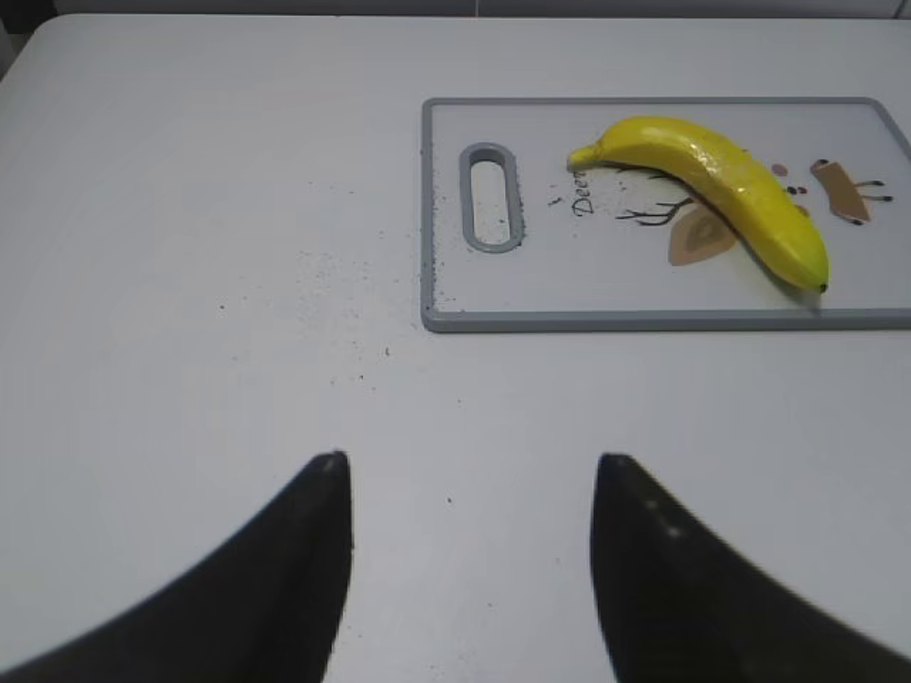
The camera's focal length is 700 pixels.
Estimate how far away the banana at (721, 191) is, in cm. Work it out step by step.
True size ≈ 16.4 cm
Opposite edges: (606, 131), (823, 244)
Apparent size = √((823 - 606)² + (244 - 131)²) = 245 px
Distance = focal length · true size / apparent size = 700 · 16.4 / 245 = 46.9 cm
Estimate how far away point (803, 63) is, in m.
0.59
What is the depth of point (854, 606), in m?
0.32
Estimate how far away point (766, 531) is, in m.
0.34
